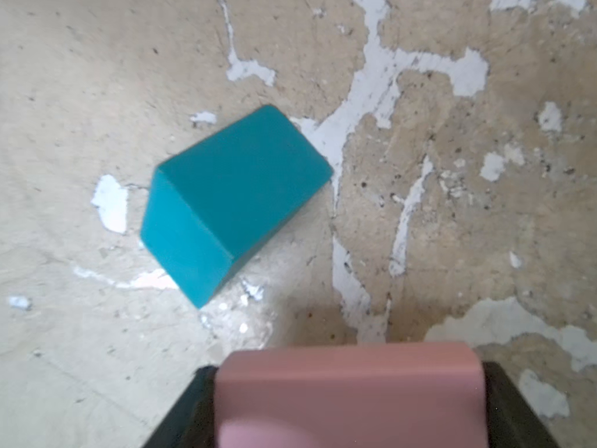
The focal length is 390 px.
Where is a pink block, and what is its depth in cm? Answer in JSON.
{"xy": [345, 427], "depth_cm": 8.5}
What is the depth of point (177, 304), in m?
0.123
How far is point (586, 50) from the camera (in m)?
0.117
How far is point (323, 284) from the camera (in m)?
0.120
